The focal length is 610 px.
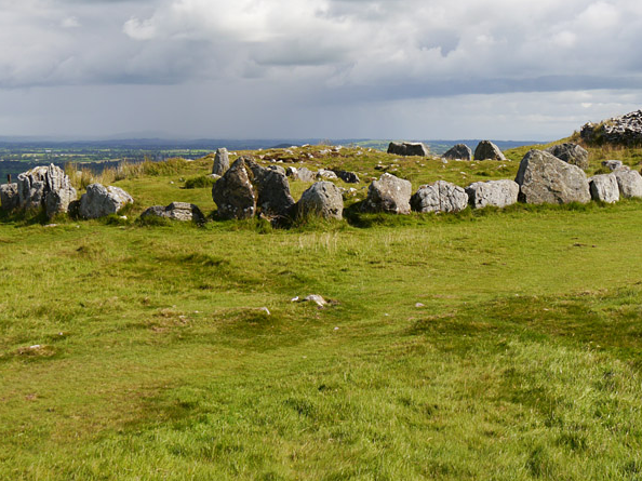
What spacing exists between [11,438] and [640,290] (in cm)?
1237

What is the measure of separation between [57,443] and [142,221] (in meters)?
18.3

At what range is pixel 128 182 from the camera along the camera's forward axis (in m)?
34.8

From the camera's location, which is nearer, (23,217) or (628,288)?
(628,288)

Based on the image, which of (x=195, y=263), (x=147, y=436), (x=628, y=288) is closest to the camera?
(x=147, y=436)

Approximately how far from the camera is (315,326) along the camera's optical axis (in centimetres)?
1391

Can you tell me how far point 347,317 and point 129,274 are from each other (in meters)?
7.79

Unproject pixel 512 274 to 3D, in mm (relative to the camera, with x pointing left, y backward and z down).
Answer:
(-5612, -17701, 976)

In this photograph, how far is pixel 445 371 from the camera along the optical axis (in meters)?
9.96

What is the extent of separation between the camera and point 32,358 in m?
12.3

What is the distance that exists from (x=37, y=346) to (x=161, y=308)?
11.4 feet

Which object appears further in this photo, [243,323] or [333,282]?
[333,282]

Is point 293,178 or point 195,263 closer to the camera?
point 195,263

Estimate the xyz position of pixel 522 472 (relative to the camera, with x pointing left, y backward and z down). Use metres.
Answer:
(-2.15, -6.52, 2.47)

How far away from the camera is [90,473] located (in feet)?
22.6

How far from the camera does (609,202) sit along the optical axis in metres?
27.1

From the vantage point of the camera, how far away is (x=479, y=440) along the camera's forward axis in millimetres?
7487

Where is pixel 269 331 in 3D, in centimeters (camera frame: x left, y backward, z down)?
(113, -1361, 201)

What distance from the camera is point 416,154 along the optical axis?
173 feet

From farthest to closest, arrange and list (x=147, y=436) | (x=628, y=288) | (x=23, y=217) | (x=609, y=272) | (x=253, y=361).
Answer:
(x=23, y=217) → (x=609, y=272) → (x=628, y=288) → (x=253, y=361) → (x=147, y=436)

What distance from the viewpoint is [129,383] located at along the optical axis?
10626mm

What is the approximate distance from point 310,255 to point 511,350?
10.4 meters

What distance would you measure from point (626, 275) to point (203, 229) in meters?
15.6
